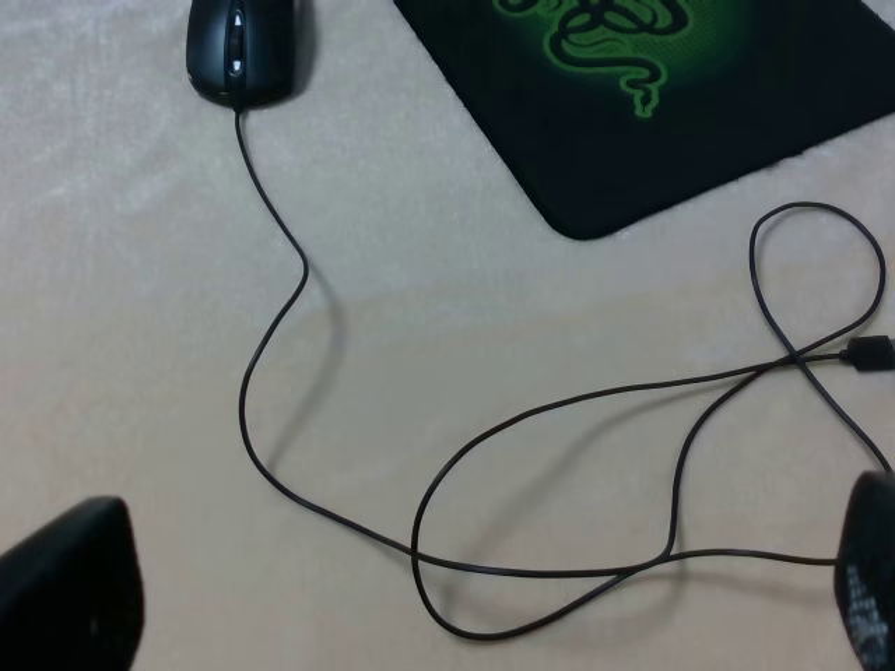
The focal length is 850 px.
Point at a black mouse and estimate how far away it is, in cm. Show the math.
Location: (241, 41)
Edges: (186, 55), (294, 55)
Apparent size = 294 - 186 = 108 px
Physical size ~ 5.7 cm
Distance from the camera = focal length * physical size / apparent size = 850 * 5.7 / 108 = 44.9 cm
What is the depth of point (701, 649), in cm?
32.0
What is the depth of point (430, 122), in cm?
45.9
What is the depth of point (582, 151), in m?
0.45
